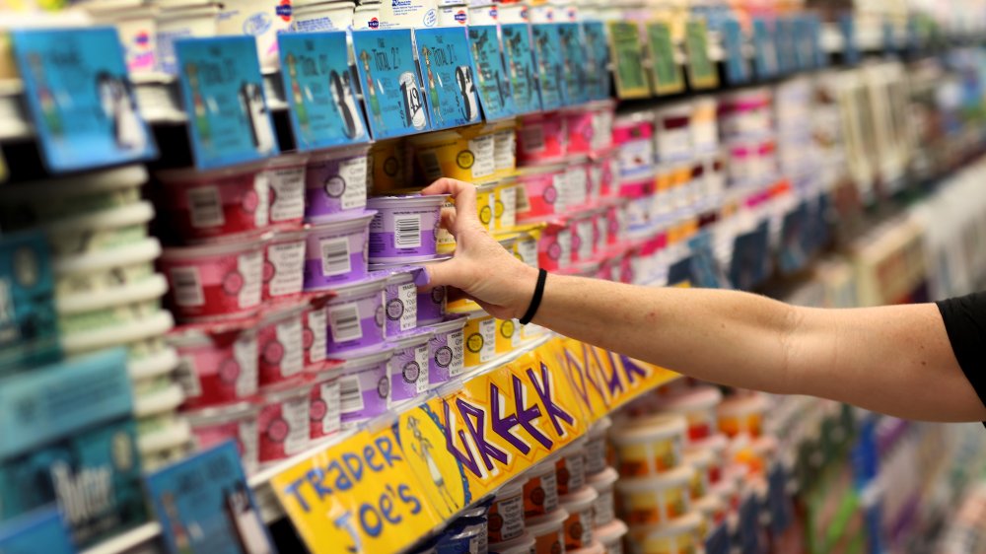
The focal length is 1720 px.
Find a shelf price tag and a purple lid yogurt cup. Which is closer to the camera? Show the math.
Shelf price tag: at (81, 99), depth ≈ 134.2 cm
Purple lid yogurt cup: at (336, 251), depth ≈ 165.7 cm
Compare the depths: 134.2 < 165.7
Closer to the camera: shelf price tag
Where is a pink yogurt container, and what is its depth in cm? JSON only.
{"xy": [216, 202], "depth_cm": 152.2}
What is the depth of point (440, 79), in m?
1.784
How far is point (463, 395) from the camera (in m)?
1.778
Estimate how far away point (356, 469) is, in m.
1.580
